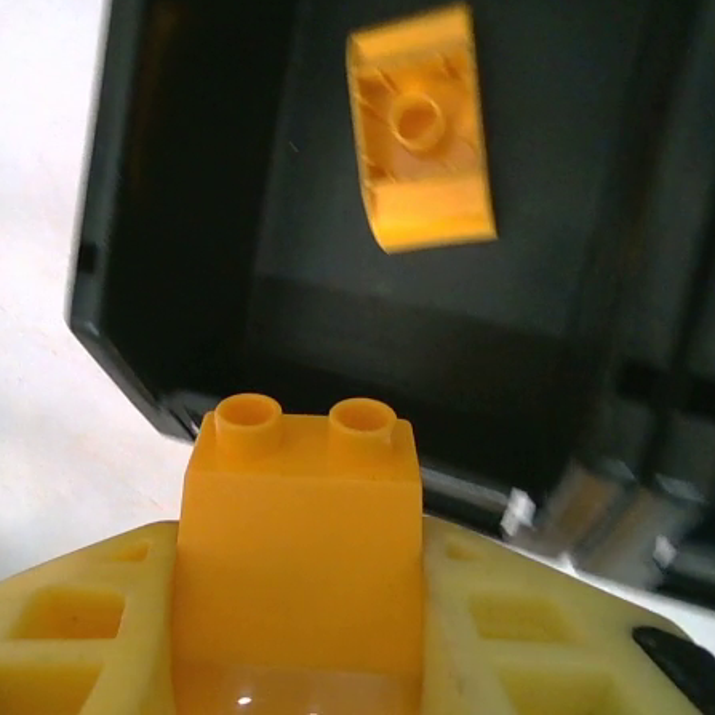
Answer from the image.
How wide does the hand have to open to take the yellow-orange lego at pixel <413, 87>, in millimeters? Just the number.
32
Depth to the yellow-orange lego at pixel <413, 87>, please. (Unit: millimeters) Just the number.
165
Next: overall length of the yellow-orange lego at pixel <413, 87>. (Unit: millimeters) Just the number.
60
